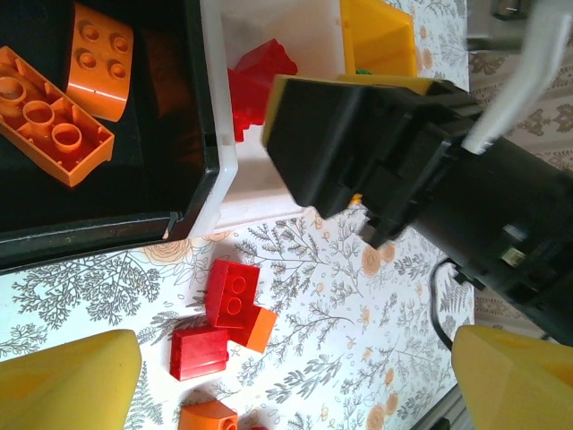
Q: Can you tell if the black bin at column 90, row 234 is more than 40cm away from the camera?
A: No.
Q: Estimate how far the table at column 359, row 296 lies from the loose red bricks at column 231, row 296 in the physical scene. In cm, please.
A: 19.6
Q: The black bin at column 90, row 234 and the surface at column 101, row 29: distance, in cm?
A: 11.8
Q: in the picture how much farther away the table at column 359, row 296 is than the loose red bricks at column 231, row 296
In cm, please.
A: 14.7
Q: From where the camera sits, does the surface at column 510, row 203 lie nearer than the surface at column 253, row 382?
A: Yes.
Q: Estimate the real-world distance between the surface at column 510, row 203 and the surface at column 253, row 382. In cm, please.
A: 25.4
